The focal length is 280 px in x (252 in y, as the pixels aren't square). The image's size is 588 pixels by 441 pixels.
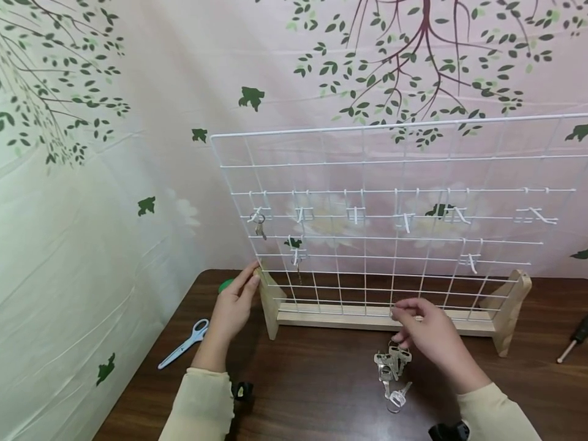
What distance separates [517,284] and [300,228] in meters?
0.43

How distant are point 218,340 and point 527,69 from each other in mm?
612

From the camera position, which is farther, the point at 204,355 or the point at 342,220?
the point at 342,220

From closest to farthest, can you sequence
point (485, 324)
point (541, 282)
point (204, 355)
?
1. point (204, 355)
2. point (485, 324)
3. point (541, 282)

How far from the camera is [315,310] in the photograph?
0.62 m

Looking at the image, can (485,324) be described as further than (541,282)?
No

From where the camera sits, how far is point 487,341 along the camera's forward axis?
536 mm

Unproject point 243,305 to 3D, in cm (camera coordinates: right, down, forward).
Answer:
(-8.7, 16.4, 49.9)

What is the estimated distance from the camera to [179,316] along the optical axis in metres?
0.71

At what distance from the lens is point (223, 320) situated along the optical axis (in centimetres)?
47.1

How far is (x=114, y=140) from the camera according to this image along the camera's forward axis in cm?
53.5

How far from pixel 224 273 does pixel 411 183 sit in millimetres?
629

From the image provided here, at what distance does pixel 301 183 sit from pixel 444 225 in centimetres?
30.0

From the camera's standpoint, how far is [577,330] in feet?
1.70

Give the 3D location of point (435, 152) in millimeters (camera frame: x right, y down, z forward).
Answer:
(226, -121, 437)

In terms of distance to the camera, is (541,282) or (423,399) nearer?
(423,399)

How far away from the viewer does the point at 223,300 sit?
503 mm

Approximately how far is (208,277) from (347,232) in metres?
0.45

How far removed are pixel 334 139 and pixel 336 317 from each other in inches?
16.16

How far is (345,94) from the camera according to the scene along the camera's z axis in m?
0.41

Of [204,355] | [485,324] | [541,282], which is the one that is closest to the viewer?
[204,355]

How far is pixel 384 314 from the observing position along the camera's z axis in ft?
1.91

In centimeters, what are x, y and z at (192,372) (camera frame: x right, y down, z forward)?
(-15.3, 25.5, 43.8)
